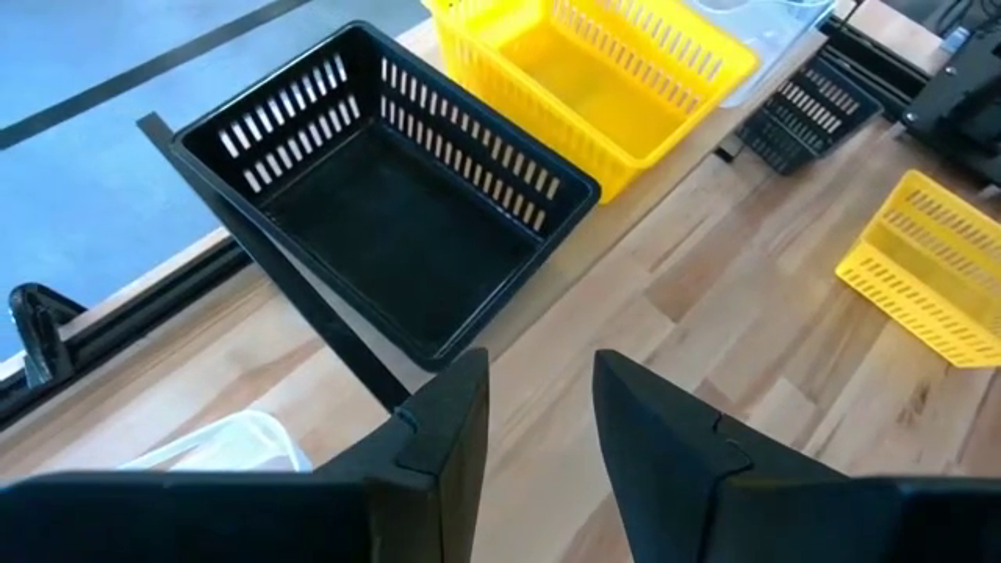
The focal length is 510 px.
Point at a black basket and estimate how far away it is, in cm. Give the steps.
Pixel: (818, 108)
Endpoints: (768, 161), (850, 80)
Span in pixels = sqrt((850 - 768)^2 + (161 - 80)^2) = 115 px
Actual span ≈ 12.1 cm
Distance from the camera = focal length * actual span / span in pixels = 510 * 12.1 / 115 = 53.7 cm
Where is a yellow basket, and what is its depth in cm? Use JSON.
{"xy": [923, 260], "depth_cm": 47.7}
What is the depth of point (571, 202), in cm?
23.8
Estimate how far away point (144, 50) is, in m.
1.649
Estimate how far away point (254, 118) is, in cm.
24.1
